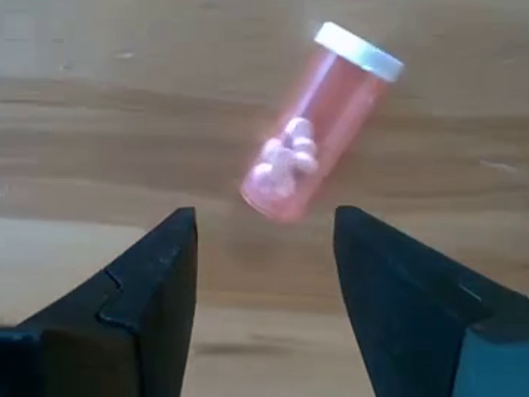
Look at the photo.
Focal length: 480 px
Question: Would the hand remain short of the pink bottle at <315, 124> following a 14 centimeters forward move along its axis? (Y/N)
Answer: N.

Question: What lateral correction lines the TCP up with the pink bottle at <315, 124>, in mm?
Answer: 21 millimeters to the right.

